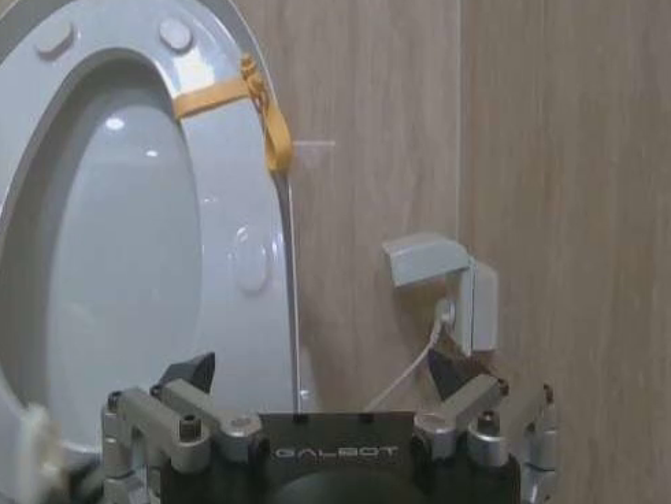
Tell me the distance from the viewpoint to the surface at x=143, y=200.
Answer: Approx. 18.6 inches.
distance camera the surface at x=255, y=393
Answer: Approx. 15.7 inches.
How far back from the lens is the surface at x=462, y=91?
Answer: Approx. 28.6 inches.
the camera and the surface at x=358, y=280 less than 41 inches apart?
Answer: Yes.
Let me know the depth of the surface at x=14, y=232.
Answer: Approx. 17.2 inches.
Is the gap between the camera and the surface at x=325, y=229 smaller than 17 inches?
Answer: No.
What distance separates the surface at x=356, y=282 from the camera?
Answer: Approx. 28.2 inches.
